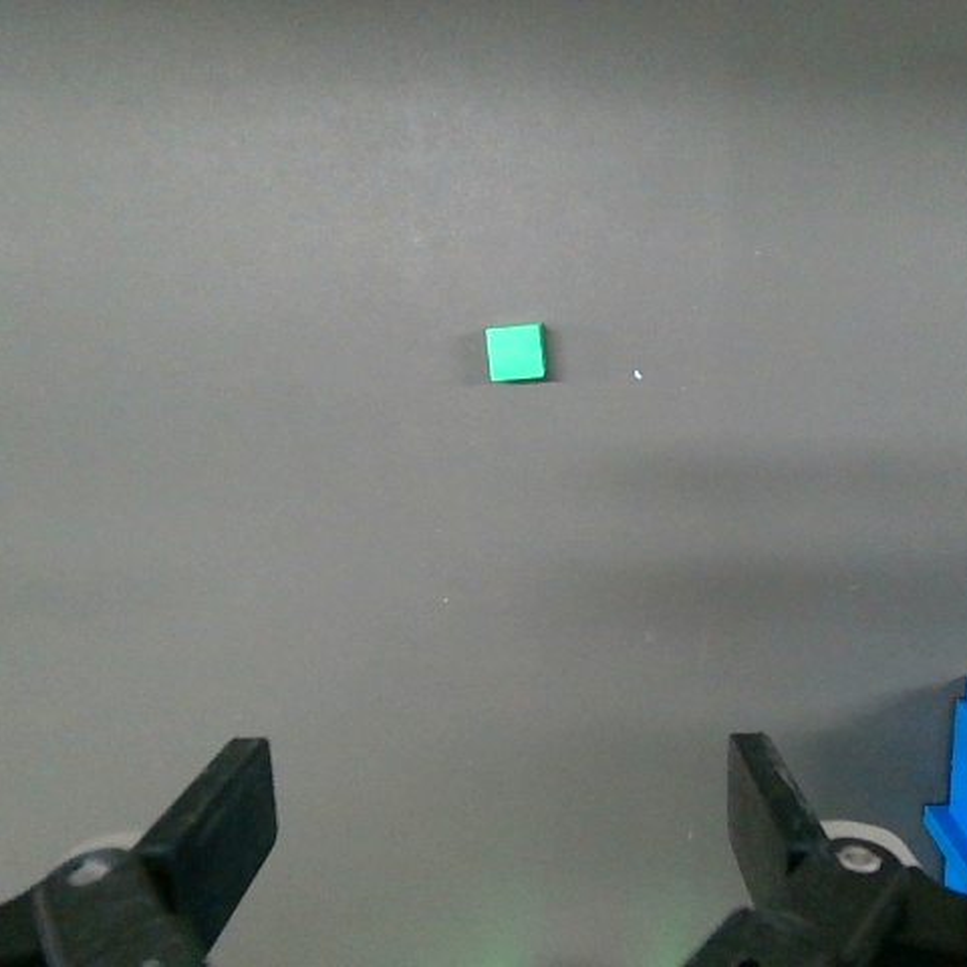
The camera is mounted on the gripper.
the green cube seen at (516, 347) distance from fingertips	398 millimetres.
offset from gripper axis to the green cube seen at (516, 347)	Left: 14 millimetres and up: 127 millimetres.
